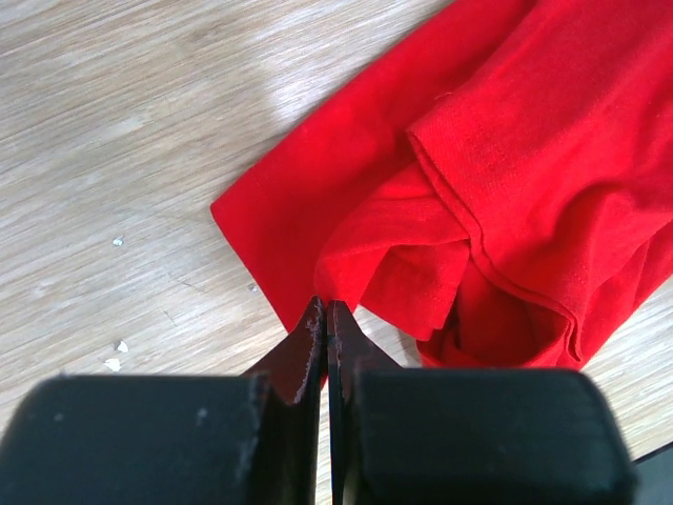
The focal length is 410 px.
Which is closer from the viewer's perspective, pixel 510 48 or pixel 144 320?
pixel 510 48

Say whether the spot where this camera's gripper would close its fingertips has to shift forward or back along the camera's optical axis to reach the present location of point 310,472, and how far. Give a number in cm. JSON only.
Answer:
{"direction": "back", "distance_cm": 8.5}

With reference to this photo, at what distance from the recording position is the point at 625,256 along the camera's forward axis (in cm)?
19.5

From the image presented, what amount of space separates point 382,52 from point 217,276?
120 mm

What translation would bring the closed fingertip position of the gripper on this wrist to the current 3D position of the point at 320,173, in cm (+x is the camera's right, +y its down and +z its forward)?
(-0.4, -5.2, 2.3)

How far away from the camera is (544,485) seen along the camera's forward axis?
2.9cm

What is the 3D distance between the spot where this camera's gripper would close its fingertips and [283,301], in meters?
0.04

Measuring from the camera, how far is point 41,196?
0.525 feet

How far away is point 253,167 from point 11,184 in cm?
9.2

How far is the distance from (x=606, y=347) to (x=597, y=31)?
19.2cm

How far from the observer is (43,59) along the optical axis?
0.14 metres

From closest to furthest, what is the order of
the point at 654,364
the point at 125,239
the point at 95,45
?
the point at 95,45, the point at 125,239, the point at 654,364

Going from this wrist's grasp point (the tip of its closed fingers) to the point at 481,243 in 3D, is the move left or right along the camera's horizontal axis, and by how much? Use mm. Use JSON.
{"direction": "right", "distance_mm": 62}

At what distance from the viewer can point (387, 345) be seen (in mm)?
223

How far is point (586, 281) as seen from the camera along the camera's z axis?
0.581ft

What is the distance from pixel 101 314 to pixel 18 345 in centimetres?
3.8

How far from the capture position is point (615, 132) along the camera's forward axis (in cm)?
17.8

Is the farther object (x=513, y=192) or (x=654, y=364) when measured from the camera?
(x=654, y=364)

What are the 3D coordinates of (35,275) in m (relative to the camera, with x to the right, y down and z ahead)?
(-0.126, 0.008, 0.170)

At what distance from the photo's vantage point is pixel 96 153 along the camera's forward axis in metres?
0.16

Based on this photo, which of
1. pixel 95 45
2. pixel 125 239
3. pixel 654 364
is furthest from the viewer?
pixel 654 364

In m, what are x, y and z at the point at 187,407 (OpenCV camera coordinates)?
(-0.012, 0.012, 0.032)

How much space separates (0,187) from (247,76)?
104 millimetres

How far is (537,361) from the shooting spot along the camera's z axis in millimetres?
174

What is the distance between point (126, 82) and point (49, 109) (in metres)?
0.03

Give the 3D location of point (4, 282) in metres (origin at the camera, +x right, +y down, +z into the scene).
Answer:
(-0.138, 0.011, 0.169)

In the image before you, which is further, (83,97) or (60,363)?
(60,363)
